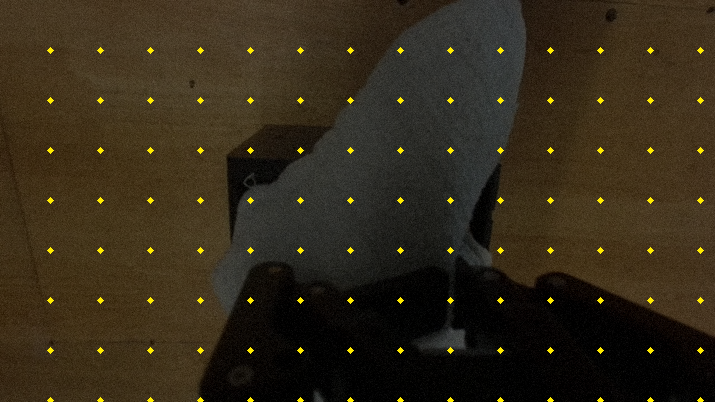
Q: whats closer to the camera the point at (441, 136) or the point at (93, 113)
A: point at (441, 136)
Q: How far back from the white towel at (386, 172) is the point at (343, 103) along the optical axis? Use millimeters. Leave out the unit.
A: 177
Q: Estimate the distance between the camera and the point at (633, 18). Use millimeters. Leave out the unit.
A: 311
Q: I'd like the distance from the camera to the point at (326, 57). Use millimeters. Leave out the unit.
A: 307
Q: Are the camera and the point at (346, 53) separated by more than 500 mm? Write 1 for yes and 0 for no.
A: 0
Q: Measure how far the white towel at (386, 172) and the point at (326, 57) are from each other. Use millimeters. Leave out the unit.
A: 196
